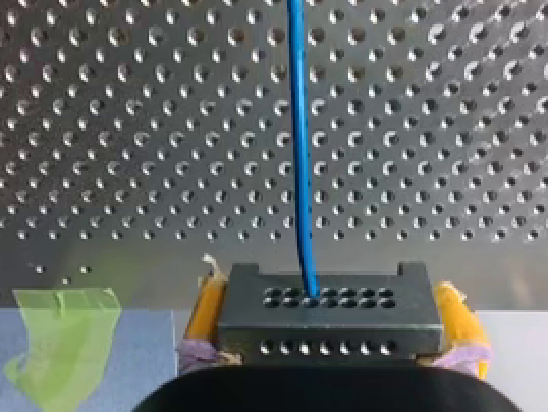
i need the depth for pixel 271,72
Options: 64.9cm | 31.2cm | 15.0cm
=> 31.2cm
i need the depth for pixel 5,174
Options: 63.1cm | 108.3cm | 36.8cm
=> 36.8cm
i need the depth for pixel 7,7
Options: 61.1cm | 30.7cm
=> 30.7cm
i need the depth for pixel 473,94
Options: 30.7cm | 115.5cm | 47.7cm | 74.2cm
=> 30.7cm
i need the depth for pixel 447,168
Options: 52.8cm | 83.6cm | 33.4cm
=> 33.4cm
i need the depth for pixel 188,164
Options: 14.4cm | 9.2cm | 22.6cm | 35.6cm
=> 35.6cm
